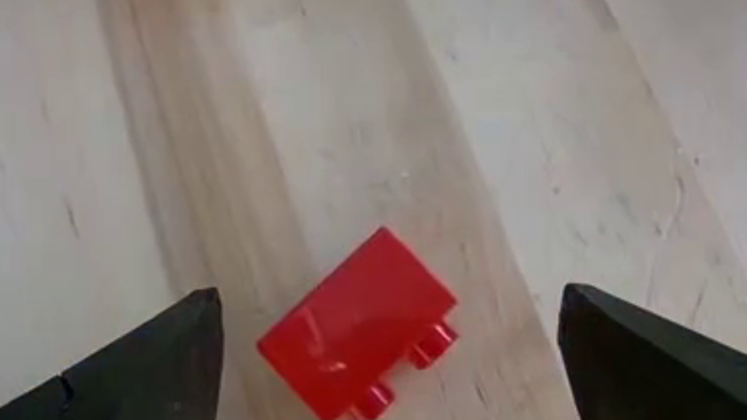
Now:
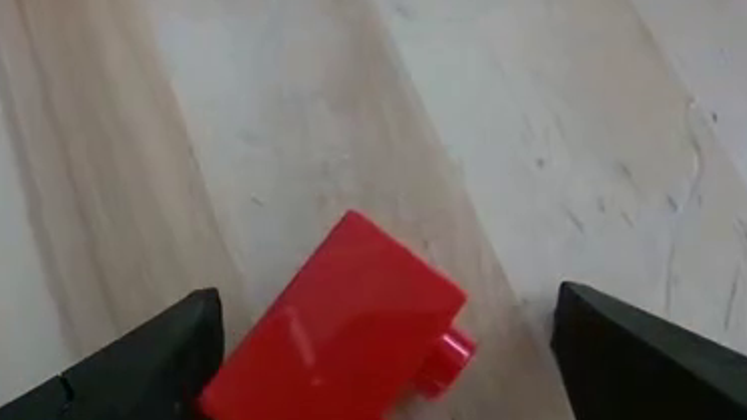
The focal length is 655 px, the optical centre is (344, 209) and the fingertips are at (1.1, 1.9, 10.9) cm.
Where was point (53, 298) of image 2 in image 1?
[164, 268]
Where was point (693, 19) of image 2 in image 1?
[688, 80]
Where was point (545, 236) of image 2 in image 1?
[556, 248]
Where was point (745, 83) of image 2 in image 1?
[724, 135]
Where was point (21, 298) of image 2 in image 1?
[136, 267]
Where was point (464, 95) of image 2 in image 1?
[499, 131]
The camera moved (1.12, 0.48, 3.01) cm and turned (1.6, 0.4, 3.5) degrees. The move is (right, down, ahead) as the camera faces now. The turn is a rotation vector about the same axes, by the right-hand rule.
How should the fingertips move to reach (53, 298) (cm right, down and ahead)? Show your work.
Match in image 1: (164, 268)
Lens distortion: small
Corrected for the turn = (164, 268) rotated by (-1.6, -0.4, -3.5) degrees = (163, 298)
Disparity in x = 163 − 53 = 110 px
Pixels from centre = 163 − 344 = -181 px
Depth = (focal length × move right − pixels from centre × move ahead) ÷ disparity = (655 × 1.12 − (-181) × 3.01) ÷ 110 = (733.6 − (-544.81)) ÷ 110 = 1278.41 ÷ 110 = 11.6 cm
Right of the camera = (x − centre x) × depth ÷ focal length = (53 − 344) × 11.6 ÷ 655 = -5.2 cm
Down from the camera = (y − centre y) × depth ÷ focal length = (298 − 209) × 11.6 ÷ 655 = 1.6 cm
Offset = (right, down, depth) − fingertips = (-5.2, 1.6, 11.6) − (1.1, 1.9, 10.9) = (-6.3, -0.3, 0.7) cm
If I closed now, would that point be between the fingertips? no
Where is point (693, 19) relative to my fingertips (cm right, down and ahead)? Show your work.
Match in image 1: (688, 80)
Lens distortion: small
Corrected for the turn = (688, 80) rotated by (-1.6, -0.4, -3.5) degrees = (672, 79)
Disparity in y = 79 − 19 = 60 px
Pixels from centre = 79 − 209 = -130 px
Depth = (focal length × move down − pixels from centre × move ahead) ÷ disparity = (655 × 0.48 − (-130) × 3.01) ÷ 60 = (314.4 − (-391.3)) ÷ 60 = 705.7 ÷ 60 = 11.8 cm
Right of the camera = (x − centre x) × depth ÷ focal length = (693 − 344) × 11.8 ÷ 655 = 6.3 cm
Down from the camera = (y − centre y) × depth ÷ focal length = (19 − 209) × 11.8 ÷ 655 = -3.4 cm
Offset = (right, down, depth) − fingertips = (6.3, -3.4, 11.8) − (1.1, 1.9, 10.9) = (5.2, -5.3, 0.9) cm
If I closed now, would that point be between the fingertips? no
